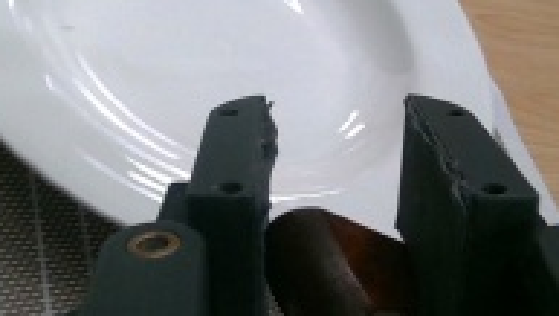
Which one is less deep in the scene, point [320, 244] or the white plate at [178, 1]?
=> point [320, 244]
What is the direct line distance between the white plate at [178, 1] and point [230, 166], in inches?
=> 6.8 in
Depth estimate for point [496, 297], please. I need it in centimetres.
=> 8.5 cm
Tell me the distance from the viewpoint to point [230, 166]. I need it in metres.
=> 0.088 m
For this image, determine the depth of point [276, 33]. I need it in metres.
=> 0.262 m
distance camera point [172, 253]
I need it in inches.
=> 2.9 in
